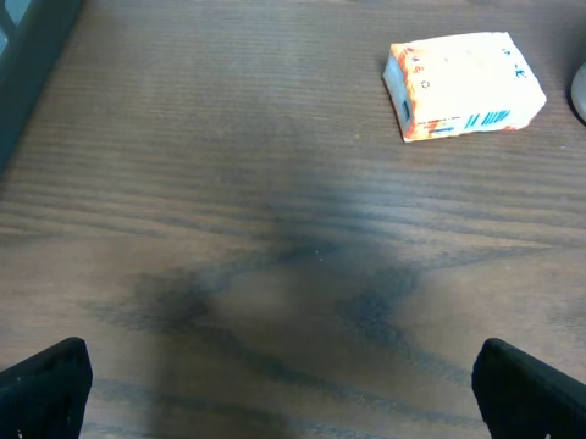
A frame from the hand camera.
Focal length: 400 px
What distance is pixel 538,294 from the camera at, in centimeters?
19.5 centimeters
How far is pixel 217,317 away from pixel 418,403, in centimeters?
9.7 centimeters
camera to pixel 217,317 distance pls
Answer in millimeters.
187 millimeters
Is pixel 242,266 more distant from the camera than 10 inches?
no
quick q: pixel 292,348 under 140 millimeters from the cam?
no
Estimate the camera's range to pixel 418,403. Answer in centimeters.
17.4 centimeters
